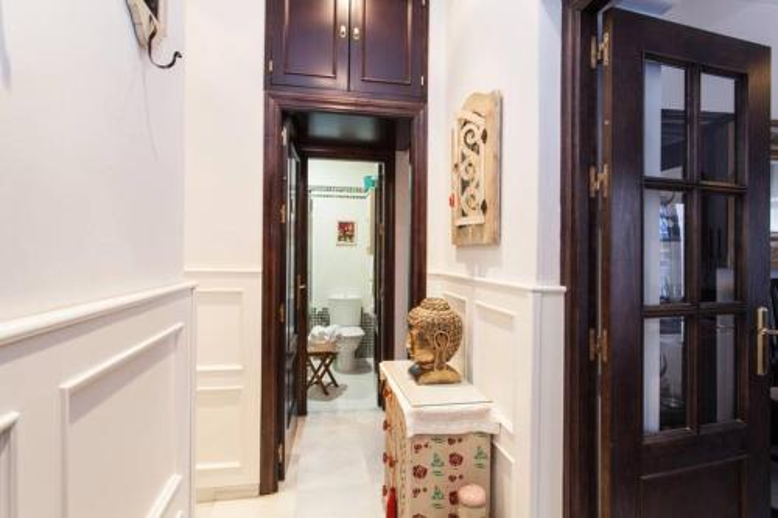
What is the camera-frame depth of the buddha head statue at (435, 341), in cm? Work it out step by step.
Edge pixels: (435, 297), (435, 384)
True span parallel to the image plane ≈ 39.5 cm
Span in the image = 384 - 297 = 87 px
Focal length ≈ 430 px
Depth = focal length · true span / span in the image = 430 · 39.5 / 87 = 195.2 cm
